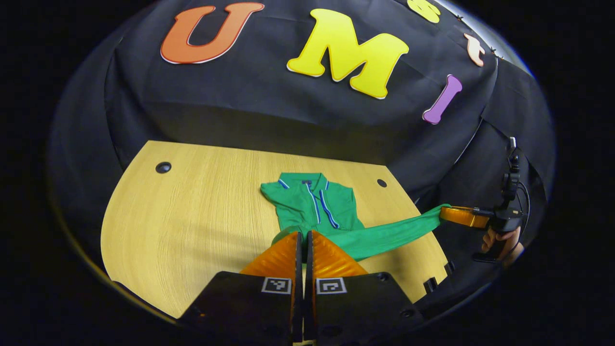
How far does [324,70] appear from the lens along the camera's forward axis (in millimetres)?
341

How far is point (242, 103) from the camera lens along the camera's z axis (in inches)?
14.64

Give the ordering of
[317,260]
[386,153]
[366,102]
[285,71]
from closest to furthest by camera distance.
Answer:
[317,260] < [285,71] < [366,102] < [386,153]

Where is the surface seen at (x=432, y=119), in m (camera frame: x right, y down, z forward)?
(0.538, -0.262, 0.464)

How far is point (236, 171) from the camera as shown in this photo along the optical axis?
1.385 feet

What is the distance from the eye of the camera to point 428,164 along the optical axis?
0.578 meters

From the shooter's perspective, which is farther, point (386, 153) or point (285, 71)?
point (386, 153)

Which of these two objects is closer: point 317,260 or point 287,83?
point 317,260

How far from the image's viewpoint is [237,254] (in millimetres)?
261

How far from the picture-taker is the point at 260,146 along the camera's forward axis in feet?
1.624

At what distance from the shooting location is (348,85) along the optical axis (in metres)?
0.391

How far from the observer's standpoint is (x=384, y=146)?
60.4cm

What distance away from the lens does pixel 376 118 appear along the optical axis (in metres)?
0.502

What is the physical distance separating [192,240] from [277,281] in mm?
309

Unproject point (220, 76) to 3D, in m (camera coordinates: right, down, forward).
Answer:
(-0.234, -0.297, 0.292)

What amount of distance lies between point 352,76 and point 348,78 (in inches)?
0.60

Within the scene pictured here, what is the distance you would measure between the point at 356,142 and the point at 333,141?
0.102 metres

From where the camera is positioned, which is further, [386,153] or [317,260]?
[386,153]

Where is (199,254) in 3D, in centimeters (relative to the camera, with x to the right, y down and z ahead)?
(-22.7, 19.3, 22.0)

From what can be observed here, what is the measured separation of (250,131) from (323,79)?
285 millimetres

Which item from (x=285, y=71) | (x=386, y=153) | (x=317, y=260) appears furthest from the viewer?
(x=386, y=153)

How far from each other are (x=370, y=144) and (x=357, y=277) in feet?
1.981

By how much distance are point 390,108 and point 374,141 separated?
6.75 inches
